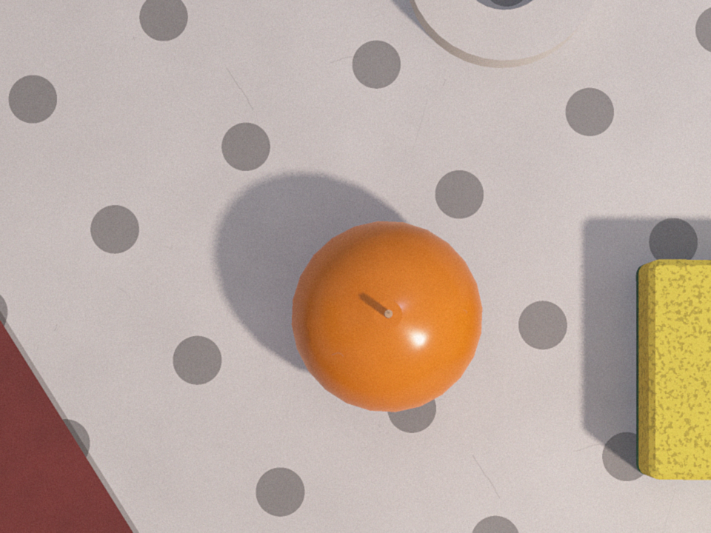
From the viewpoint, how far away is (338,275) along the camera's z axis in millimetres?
682

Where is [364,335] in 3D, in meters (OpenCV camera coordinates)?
(0.003, 0.022, 0.676)

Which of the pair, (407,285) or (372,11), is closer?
(407,285)

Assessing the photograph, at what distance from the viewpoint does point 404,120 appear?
29.02 inches

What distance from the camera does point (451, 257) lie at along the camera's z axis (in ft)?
2.27

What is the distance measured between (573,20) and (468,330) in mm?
115

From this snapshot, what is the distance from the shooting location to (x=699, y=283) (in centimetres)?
70.0

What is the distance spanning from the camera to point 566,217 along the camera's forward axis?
0.73 m

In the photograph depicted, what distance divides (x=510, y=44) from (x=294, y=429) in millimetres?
151

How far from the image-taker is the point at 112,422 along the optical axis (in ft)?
2.40

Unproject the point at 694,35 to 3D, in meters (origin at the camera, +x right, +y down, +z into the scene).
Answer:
(0.118, -0.081, 0.738)

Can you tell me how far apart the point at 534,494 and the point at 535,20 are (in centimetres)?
16.2

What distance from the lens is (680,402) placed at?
0.70m

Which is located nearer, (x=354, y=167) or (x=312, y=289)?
(x=312, y=289)

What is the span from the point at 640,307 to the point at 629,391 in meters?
0.03

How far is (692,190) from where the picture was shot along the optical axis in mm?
736

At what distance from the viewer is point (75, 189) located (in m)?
0.74

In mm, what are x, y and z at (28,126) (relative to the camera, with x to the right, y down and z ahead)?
(-114, -49, 737)

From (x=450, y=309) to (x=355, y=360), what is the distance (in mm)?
35

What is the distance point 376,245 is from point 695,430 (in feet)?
0.40
